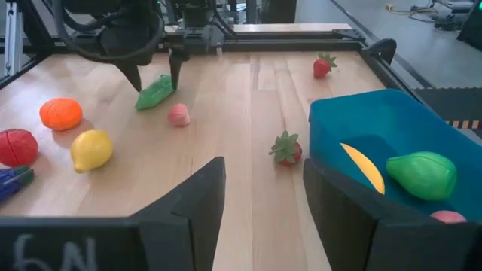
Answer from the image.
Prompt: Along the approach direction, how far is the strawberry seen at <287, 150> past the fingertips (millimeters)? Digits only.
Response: 172

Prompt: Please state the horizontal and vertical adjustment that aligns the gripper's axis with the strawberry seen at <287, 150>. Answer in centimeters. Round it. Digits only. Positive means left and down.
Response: [-5, 6]

